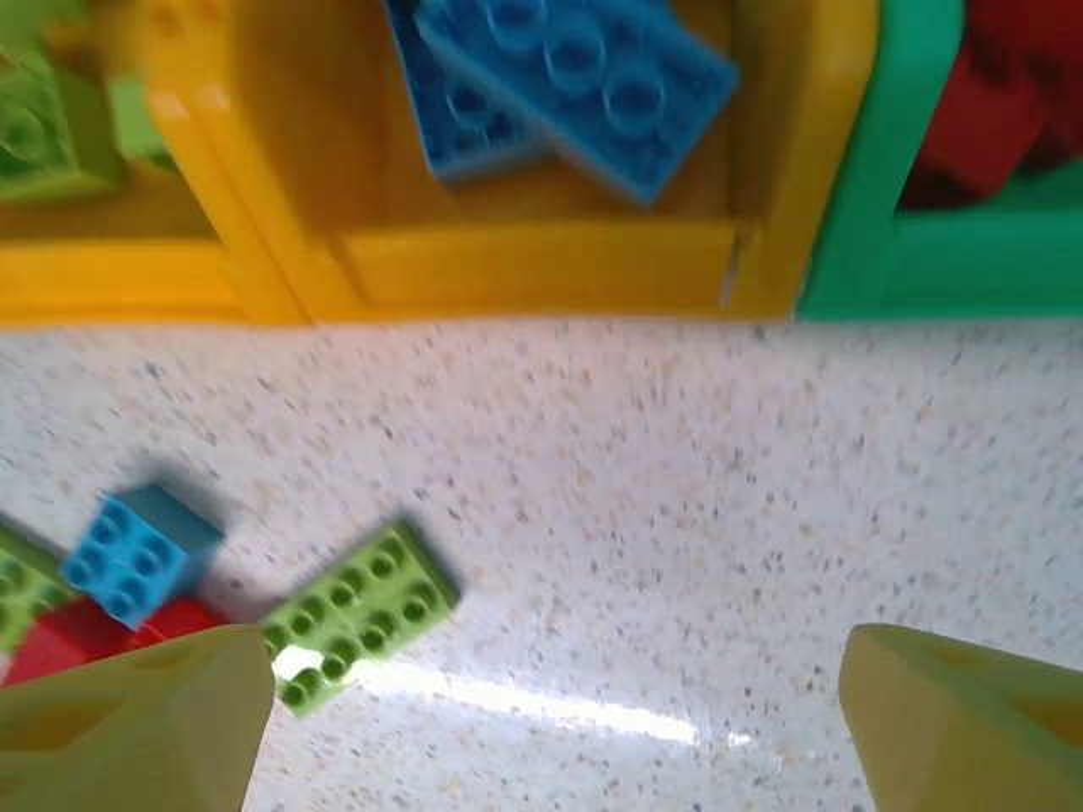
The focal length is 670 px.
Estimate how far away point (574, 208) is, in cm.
18.9
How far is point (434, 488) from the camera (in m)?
0.204
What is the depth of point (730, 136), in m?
0.179
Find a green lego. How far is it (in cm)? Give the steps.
Pixel: (356, 613)
Edge pixels: (321, 573), (381, 657)
Apparent size = sqrt((381 - 321)^2 + (657 - 573)^2) = 103 px
Physical size ≈ 3.1 cm
Depth = focal length * physical size / apparent size = 670 * 3.1 / 103 = 20.2 cm
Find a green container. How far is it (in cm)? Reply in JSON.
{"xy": [880, 254], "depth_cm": 13.6}
